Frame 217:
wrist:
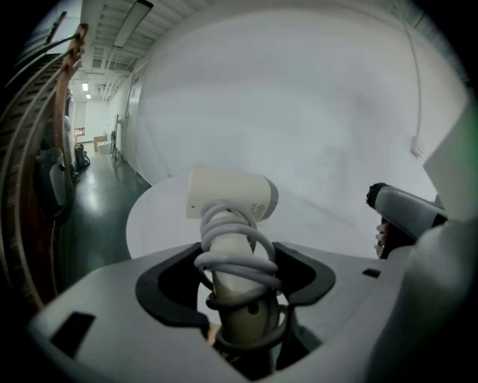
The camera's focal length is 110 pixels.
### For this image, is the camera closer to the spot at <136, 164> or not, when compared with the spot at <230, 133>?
no

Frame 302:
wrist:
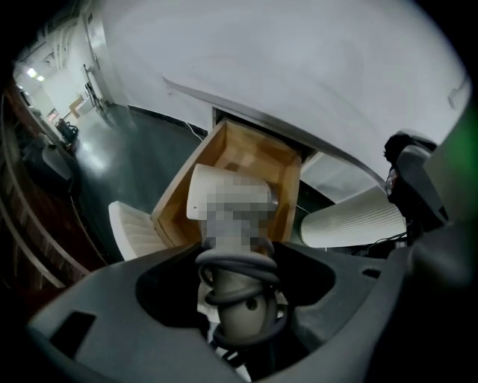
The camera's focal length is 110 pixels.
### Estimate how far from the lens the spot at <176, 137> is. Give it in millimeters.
It's about 1019 mm away.

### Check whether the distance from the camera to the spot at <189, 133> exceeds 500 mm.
yes

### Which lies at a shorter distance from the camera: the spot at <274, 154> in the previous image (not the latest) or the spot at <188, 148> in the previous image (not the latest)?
Closer: the spot at <274, 154> in the previous image (not the latest)

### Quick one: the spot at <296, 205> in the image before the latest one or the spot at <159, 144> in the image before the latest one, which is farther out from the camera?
The spot at <159, 144> in the image before the latest one sits farther back.

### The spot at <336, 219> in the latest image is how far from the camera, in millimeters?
That's 515 mm.

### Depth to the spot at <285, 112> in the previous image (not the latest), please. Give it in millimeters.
Its depth is about 518 mm.

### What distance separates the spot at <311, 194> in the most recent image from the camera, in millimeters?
I'd say 1019 mm.

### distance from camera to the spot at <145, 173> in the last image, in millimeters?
About 833 mm.

